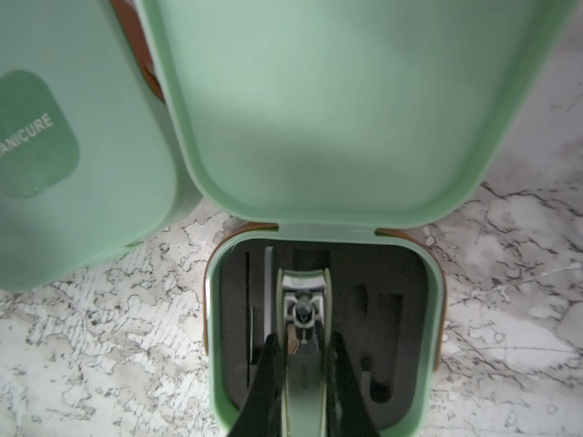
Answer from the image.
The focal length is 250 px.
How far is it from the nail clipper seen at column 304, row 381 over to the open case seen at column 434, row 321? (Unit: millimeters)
67 mm
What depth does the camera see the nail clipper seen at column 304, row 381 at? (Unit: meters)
0.085 m
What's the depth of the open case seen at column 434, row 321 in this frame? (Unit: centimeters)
11.1 cm
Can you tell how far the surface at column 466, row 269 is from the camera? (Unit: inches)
4.9 in
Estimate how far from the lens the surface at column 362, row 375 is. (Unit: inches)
4.9 in
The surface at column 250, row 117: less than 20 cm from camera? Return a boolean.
true
